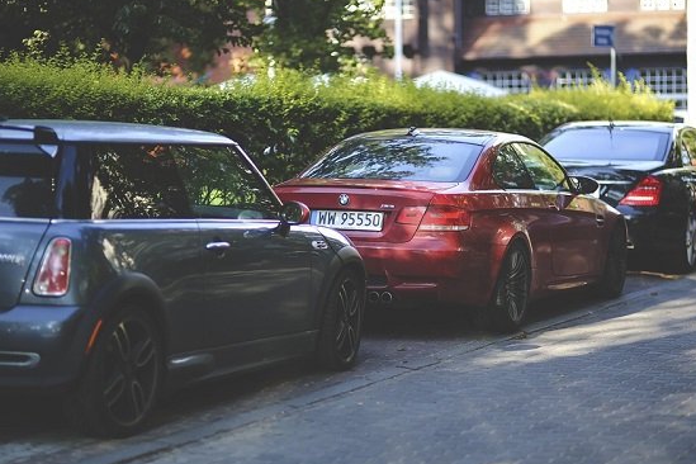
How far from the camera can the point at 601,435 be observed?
287 inches

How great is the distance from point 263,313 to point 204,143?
0.98m

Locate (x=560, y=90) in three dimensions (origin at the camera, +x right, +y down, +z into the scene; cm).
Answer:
(392, -260, 2801)

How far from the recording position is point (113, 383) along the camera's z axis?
7052mm

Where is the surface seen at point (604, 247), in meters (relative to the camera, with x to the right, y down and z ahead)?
(2.25, 0.14, 13.33)

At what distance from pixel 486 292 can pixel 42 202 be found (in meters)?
4.57

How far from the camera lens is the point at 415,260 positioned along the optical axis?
10519 mm

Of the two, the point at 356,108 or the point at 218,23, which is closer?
the point at 356,108

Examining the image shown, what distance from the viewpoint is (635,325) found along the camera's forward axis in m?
11.7

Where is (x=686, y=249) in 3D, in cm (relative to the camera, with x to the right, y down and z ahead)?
(356, 18, 1599)

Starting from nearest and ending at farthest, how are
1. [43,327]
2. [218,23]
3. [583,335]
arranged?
[43,327]
[583,335]
[218,23]

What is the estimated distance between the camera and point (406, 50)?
5336 cm

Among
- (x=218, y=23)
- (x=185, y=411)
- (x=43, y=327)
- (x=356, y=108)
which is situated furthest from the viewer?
(x=218, y=23)

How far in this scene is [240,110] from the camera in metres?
14.4

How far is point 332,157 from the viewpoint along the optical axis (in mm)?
11715

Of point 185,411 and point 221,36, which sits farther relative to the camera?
point 221,36

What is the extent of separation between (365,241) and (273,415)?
2978 mm

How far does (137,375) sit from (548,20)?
158 ft

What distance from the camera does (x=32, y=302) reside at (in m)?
6.75

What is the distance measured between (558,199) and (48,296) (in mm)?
6297

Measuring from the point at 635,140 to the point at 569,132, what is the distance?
93cm

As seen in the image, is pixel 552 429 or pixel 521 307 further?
pixel 521 307

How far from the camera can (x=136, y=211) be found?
7353mm
